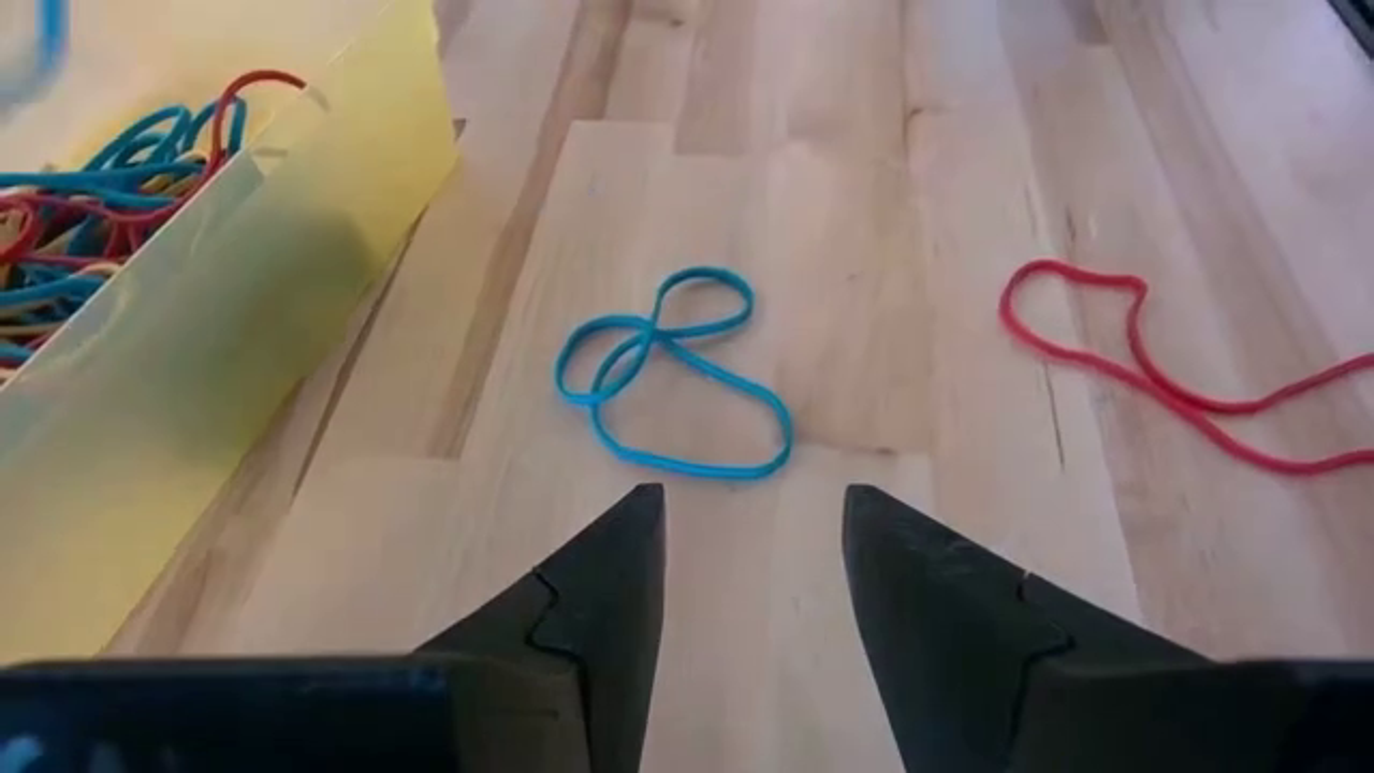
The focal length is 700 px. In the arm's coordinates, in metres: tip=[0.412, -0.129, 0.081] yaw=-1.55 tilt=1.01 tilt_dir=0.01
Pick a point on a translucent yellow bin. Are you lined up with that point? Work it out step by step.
Translucent yellow bin: pixel (140, 404)
Where the gripper would land if it went straight down: (732, 652)
Gap right in the picture ~ -0.140 m
Gap up in the picture ~ 0.044 m
Picture right, in the arm's axes = (cos(yaw), sin(yaw)) = (cos(-1.55), sin(-1.55)) = (0.021, -1.000)
Picture up, in the arm's axes = (-sin(yaw), cos(yaw)) = (1.000, 0.021)
Move = gap right * picture right + gap up * picture up = -0.140 * (0.021, -1.000) + 0.044 * (1.000, 0.021) = (0.041, 0.141) m
Goal = tip + move = (0.412, -0.129) + (0.041, 0.141) = (0.453, 0.012) m
Length of the move = sqrt(0.041**2 + 0.141**2) = 0.147 m
Lined up (within 0.02 m)? 0.147 >= 0.02, so no
